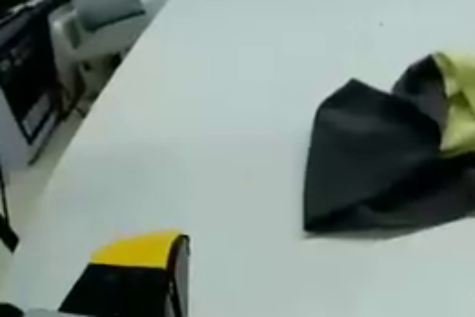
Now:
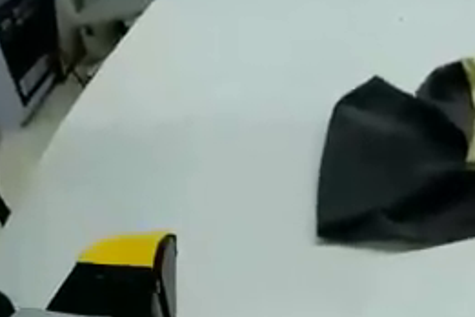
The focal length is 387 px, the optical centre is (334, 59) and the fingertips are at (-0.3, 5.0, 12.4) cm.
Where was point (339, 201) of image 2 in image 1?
[324, 198]
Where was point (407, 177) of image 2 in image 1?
[387, 169]
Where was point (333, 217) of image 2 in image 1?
[319, 213]
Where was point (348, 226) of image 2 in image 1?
[333, 220]
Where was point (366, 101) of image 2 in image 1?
[345, 102]
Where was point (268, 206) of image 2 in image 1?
[259, 209]
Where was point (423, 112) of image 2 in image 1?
[398, 107]
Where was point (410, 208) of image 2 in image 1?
[392, 198]
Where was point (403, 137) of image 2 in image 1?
[381, 133]
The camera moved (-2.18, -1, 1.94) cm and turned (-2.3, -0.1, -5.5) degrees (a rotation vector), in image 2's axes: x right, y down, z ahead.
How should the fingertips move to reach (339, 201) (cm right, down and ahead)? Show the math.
In image 1: (324, 198)
Lens distortion: too large to triangulate
Estimated depth ~ 27.4 cm
Right of the camera ~ 0.4 cm
Down from the camera ~ 10.5 cm
Offset = (right, down, depth) - fingertips = (0.4, 10.5, 27.4) - (-0.3, 5.0, 12.4) = (0.7, 5.5, 15.0) cm
Would closing now pinch that exact spot? no
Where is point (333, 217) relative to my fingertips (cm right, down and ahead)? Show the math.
In image 1: (319, 213)
Lens distortion: too large to triangulate
Estimated depth ~ 26.0 cm
Right of the camera ~ 0.0 cm
Down from the camera ~ 11.2 cm
Offset = (right, down, depth) - fingertips = (0.0, 11.2, 26.0) - (-0.3, 5.0, 12.4) = (0.3, 6.2, 13.6) cm
Would closing now pinch that exact spot? no
